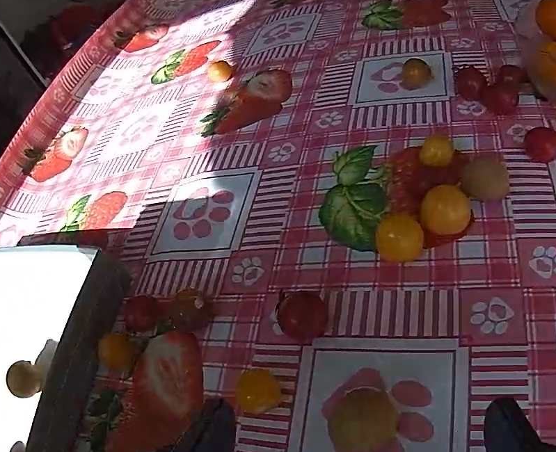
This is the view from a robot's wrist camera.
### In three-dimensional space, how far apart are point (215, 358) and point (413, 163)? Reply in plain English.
Point (215, 358) and point (413, 163) are 6.1 inches apart.

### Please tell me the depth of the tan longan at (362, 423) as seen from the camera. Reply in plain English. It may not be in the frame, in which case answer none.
The depth of the tan longan at (362, 423) is 5.6 inches.

